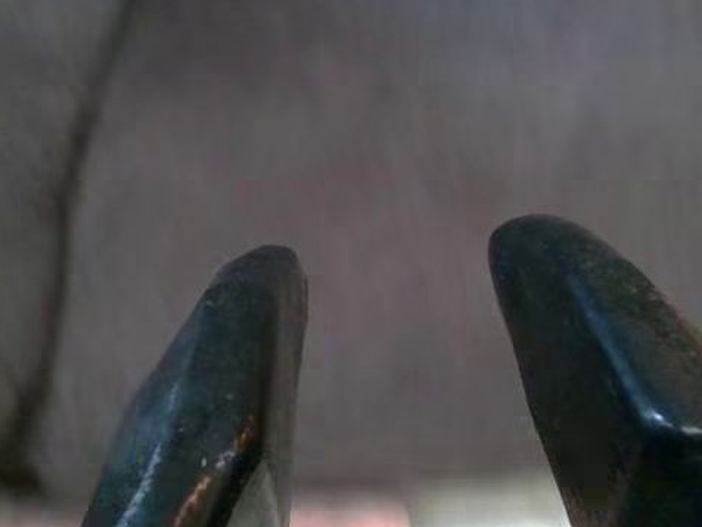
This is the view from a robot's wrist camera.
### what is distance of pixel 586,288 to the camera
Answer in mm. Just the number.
71

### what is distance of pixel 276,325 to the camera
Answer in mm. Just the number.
68

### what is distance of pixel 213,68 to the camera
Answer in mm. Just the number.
374

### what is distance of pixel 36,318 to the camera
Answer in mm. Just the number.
318

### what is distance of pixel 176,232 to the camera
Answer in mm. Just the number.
343

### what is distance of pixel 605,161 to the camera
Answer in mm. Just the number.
341

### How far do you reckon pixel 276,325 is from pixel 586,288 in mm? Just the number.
36

